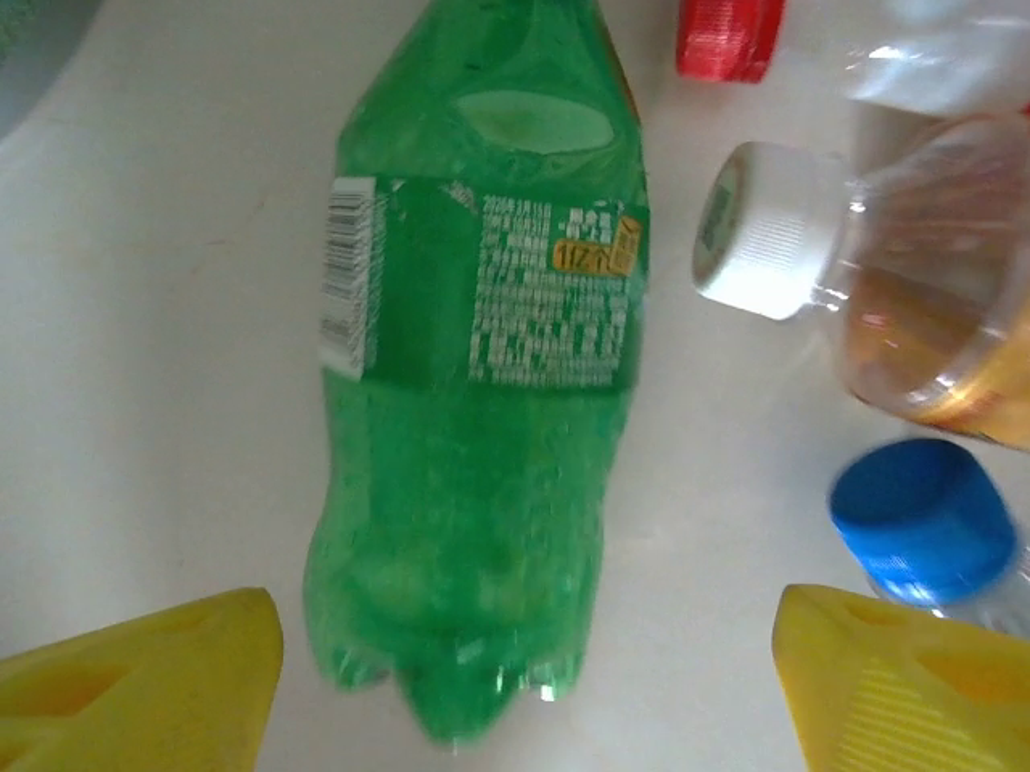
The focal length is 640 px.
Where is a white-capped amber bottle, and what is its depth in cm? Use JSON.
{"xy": [950, 306], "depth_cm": 10.4}
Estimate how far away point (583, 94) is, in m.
0.10
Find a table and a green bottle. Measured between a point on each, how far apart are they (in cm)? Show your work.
Table: pixel (161, 354), depth ≈ 15.7 cm
Green bottle: pixel (485, 402), depth ≈ 9.7 cm
Difference across the image ≈ 8.4 cm
Depth difference = 15.7 − 9.7 = 6.0 cm
Total distance = √(difference across the image² + depth difference²) = √(8.4² + 6.0²) = 10.3 cm
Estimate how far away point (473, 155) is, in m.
0.09
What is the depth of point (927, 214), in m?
0.11
